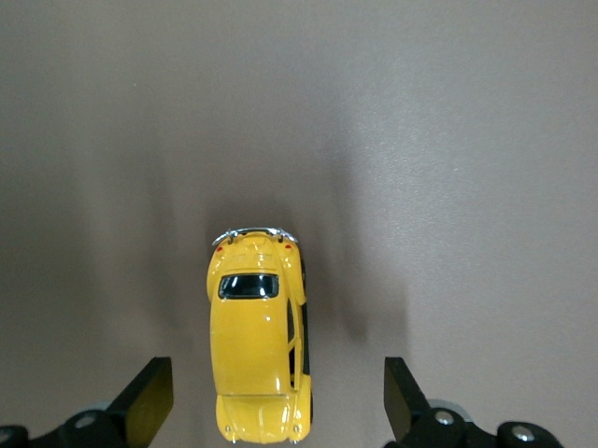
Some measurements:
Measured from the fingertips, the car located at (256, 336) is 2.0 cm away.
